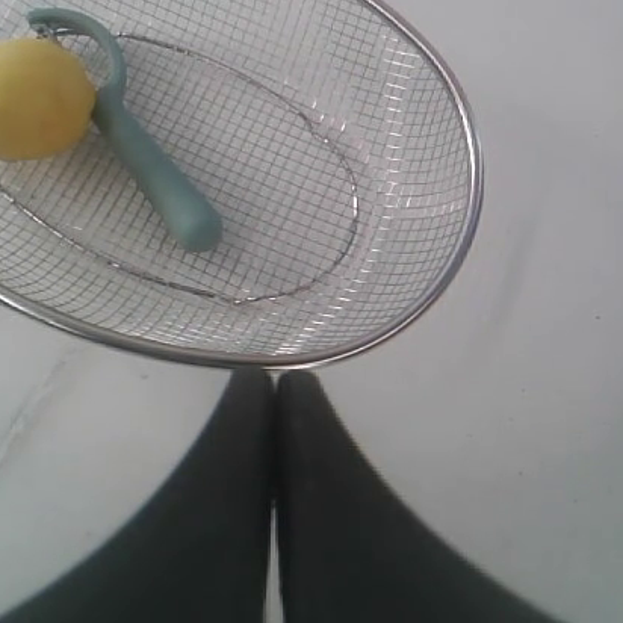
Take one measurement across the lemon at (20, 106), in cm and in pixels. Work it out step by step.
Real size: about 5.6 cm
Edge pixels: (20, 38), (20, 159)
Apparent size = 159 - 38 = 121 px
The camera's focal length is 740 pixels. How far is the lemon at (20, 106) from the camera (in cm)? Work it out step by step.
Distance from the camera = focal length * real size / apparent size = 740 * 5.6 / 121 = 34.2 cm
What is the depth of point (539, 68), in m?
0.426
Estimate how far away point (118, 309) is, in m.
0.360
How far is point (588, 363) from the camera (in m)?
0.366
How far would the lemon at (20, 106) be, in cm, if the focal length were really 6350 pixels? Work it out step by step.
Distance from the camera = focal length * real size / apparent size = 6350 * 5.6 / 121 = 293.9 cm
